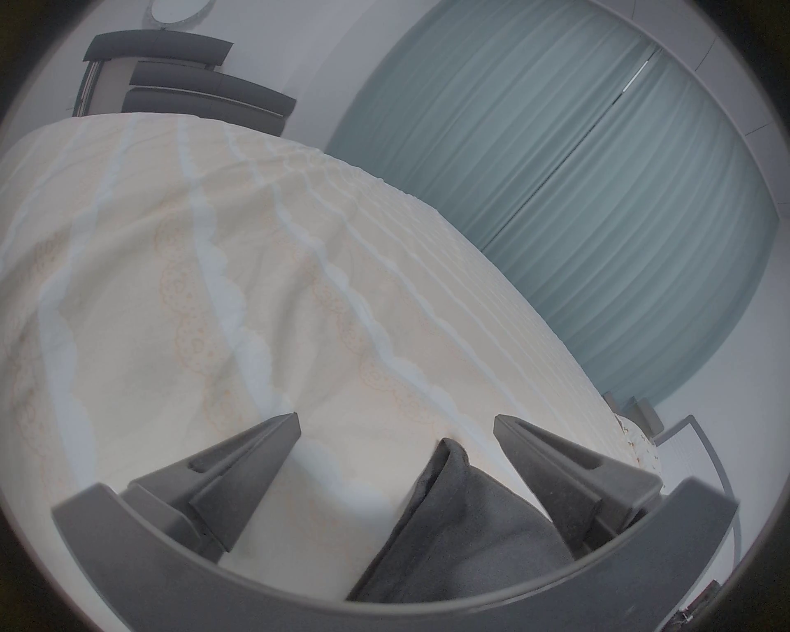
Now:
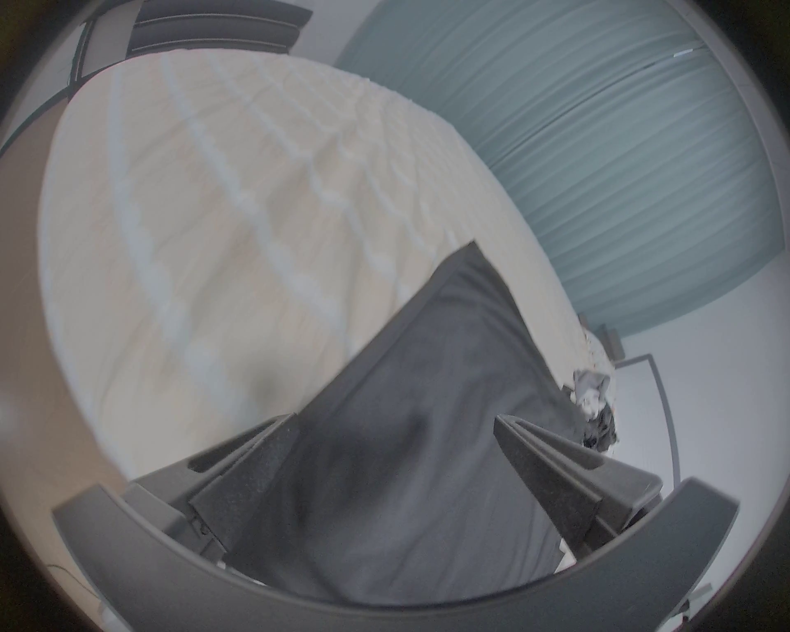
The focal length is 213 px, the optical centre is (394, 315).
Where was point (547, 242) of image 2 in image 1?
[557, 322]
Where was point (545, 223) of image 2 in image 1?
[551, 302]
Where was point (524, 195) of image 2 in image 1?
[524, 274]
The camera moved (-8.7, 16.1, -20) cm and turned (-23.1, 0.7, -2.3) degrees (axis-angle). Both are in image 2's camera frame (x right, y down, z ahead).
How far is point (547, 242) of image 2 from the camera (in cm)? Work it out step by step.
Same point in image 1: (557, 322)
Lens distortion: too large to triangulate
Estimated depth: about 126.0 cm
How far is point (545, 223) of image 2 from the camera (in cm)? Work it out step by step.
Same point in image 1: (551, 302)
Lens distortion: too large to triangulate
Estimated depth: about 120.3 cm
